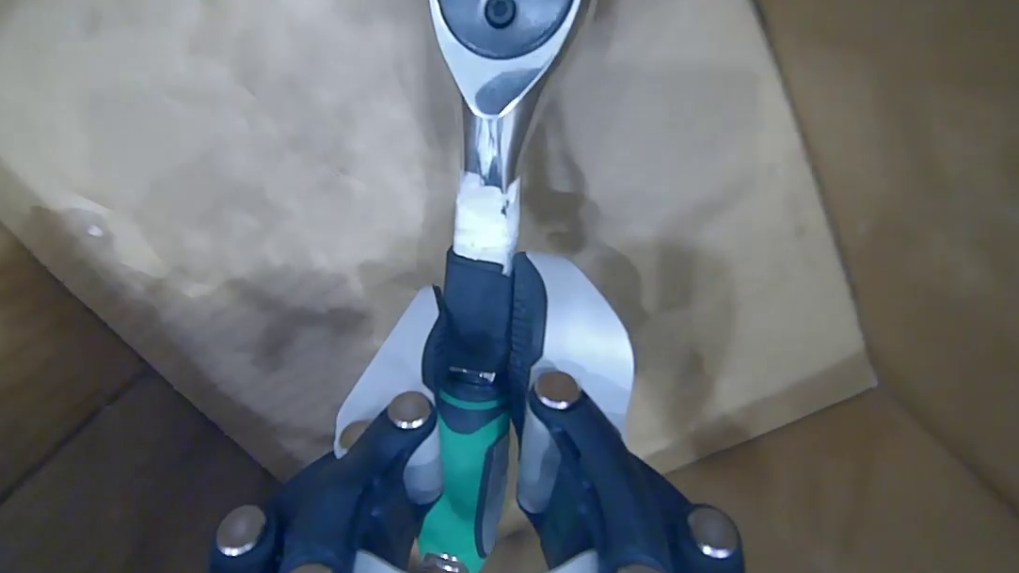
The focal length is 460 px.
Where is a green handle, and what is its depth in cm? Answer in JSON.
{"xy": [475, 421], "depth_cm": 11.2}
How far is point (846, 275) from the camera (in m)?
0.139
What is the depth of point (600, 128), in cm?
12.2
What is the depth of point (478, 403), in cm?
11.1
